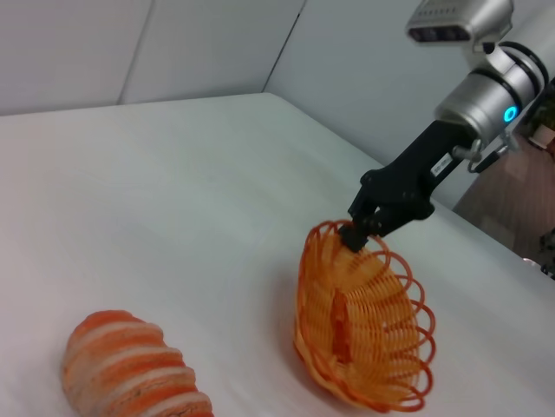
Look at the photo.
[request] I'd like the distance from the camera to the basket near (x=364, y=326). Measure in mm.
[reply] Around 424 millimeters
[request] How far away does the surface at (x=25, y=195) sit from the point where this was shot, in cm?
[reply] Around 41 centimeters
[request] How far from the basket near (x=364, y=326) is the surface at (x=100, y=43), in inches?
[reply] Around 15 inches
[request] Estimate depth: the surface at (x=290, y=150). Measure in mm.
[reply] Around 745 millimeters
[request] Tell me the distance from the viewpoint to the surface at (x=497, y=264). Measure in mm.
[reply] Around 739 millimeters
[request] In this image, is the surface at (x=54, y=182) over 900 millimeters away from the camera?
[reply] No
